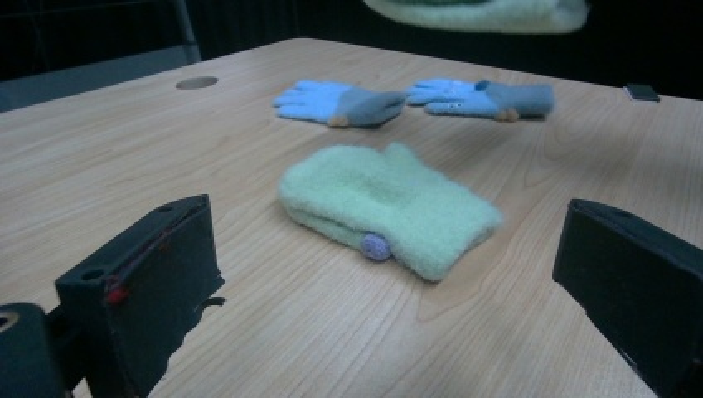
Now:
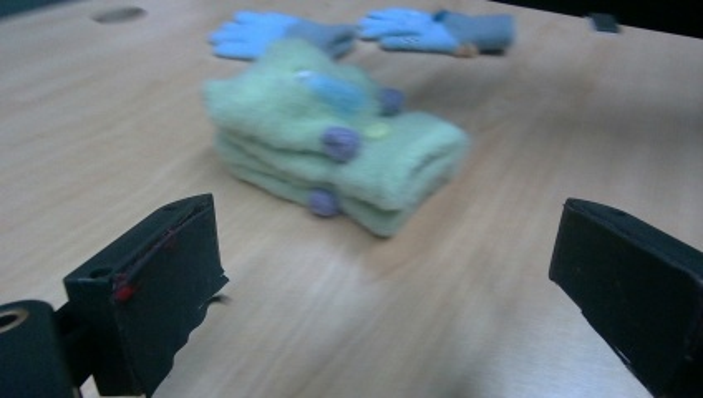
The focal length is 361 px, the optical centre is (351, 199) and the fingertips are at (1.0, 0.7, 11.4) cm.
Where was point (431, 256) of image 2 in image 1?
[482, 299]
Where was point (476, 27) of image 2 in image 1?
[516, 95]
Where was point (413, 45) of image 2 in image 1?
[457, 110]
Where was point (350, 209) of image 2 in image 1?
[401, 255]
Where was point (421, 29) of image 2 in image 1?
[465, 96]
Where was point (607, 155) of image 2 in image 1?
[655, 212]
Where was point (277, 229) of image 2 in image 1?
[335, 268]
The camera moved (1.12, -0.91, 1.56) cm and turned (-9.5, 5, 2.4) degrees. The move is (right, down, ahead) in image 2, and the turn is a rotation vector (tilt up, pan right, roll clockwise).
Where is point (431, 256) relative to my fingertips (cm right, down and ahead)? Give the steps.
Same point in image 1: (482, 299)
Lens distortion: small
Corrected for the turn = (482, 299) rotated by (9.5, -5, -2.4) degrees = (447, 230)
Disparity in y = 230 - 256 = -26 px
Pixels from centre = 230 - 199 = 31 px
Depth = (focal length * move down - pixels from centre * move ahead) / disparity = (361 * (-0.91) - 31 * 1.56) / (-26) = (-328.51 - 48.36) / (-26) = -376.87 / (-26) = 14.5 cm
Right of the camera = (x - centre x) * depth / focal length = (431 - 351) * 14.5 / 361 = 3.2 cm
Down from the camera = (y - centre y) * depth / focal length = (256 - 199) * 14.5 / 361 = 2.3 cm
Offset = (right, down, depth) - fingertips = (3.2, 2.3, 14.5) - (1.0, 0.7, 11.4) = (2.2, 1.6, 3.1) cm
Between the fingers? no
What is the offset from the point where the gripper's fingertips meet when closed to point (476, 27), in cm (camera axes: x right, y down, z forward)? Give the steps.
Same point in image 1: (516, 95)
Lens distortion: small
Corrected for the turn = (516, 95) rotated by (9.5, -5, -2.4) degrees = (483, 25)
Disparity in x = 483 - 476 = 7 px, too small to triangulate
Depth by eye ~ 30.3 cm
Right of the camera ~ 10.6 cm
Down from the camera ~ -14.6 cm
Offset = (right, down, depth) - fingertips = (10.6, -14.6, 30.3) - (1.0, 0.7, 11.4) = (9.6, -15.3, 18.9) cm
Between the fingers? no
